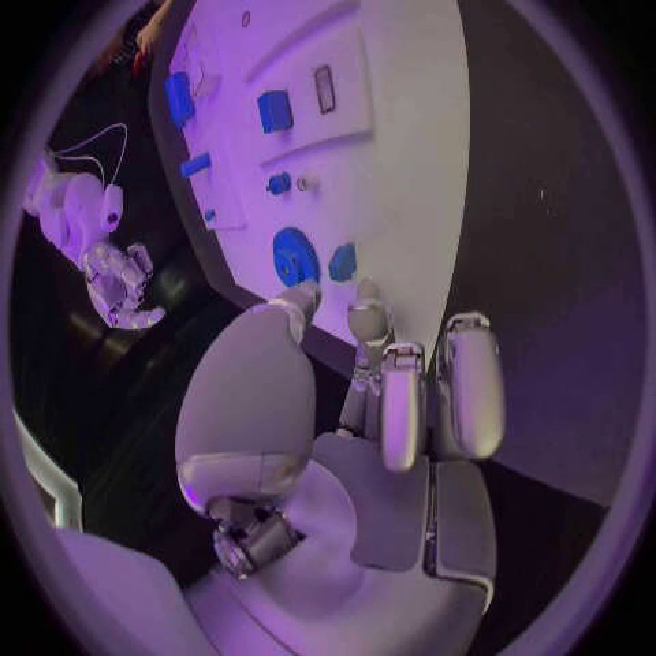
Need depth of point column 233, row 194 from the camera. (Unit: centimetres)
~19.0 centimetres
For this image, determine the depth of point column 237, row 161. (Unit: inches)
~6.0 inches
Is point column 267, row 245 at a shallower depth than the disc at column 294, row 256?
no
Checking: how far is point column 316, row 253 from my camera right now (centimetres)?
~17.2 centimetres
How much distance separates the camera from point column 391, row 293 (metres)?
~0.147 metres
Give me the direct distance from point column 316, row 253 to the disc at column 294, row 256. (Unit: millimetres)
~22 millimetres
